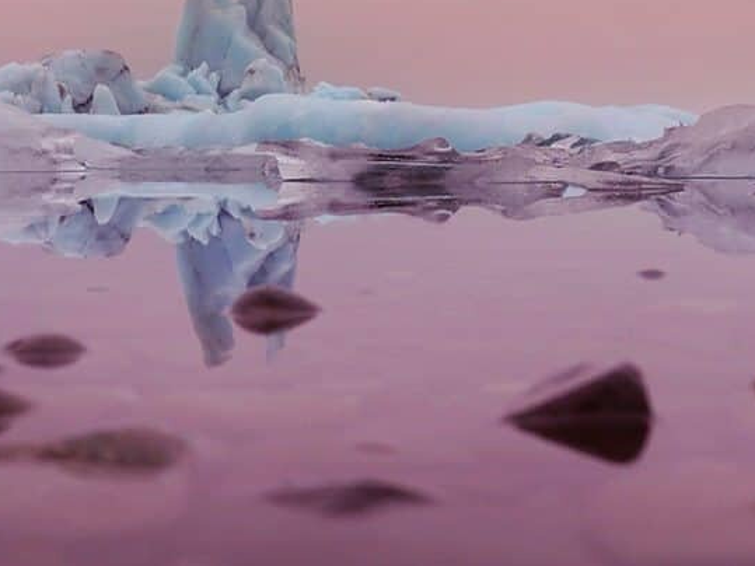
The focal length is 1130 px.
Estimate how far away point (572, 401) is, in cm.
91.3
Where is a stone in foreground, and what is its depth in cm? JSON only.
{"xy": [591, 411], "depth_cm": 91.4}
